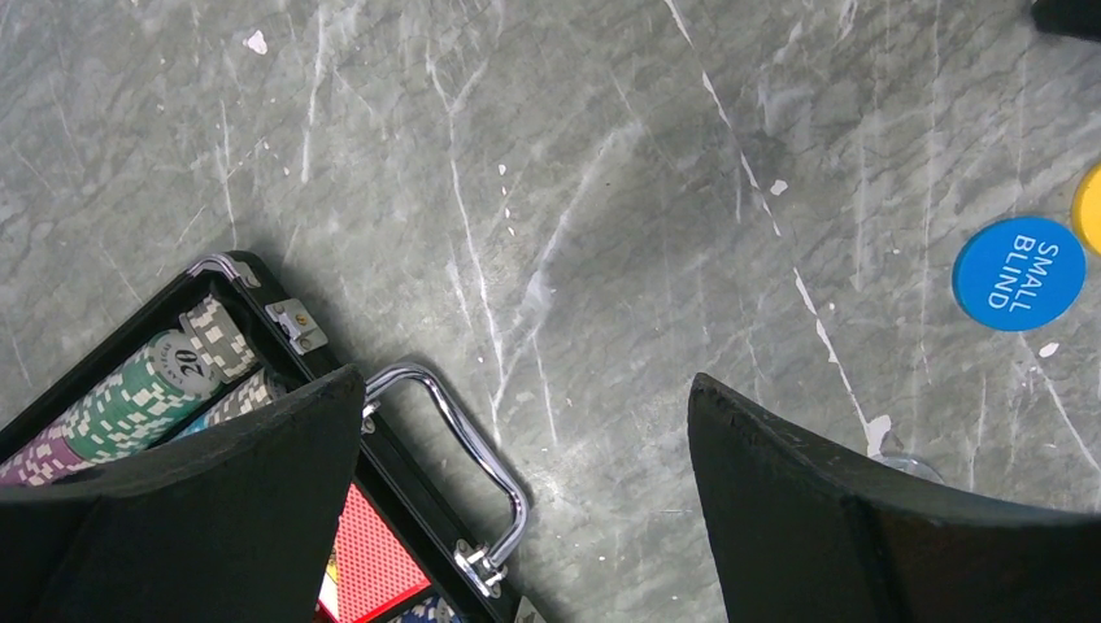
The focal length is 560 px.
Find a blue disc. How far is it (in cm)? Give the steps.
Location: (1018, 273)
Edges: (1019, 217), (1019, 330)
Apparent size = 330 - 217 = 113 px
Physical size ≈ 5.0 cm
Depth = focal length · physical size / apparent size = 560 · 5.0 / 113 = 24.8 cm
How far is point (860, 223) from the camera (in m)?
0.25
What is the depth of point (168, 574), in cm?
7.2
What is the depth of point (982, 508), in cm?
6.5
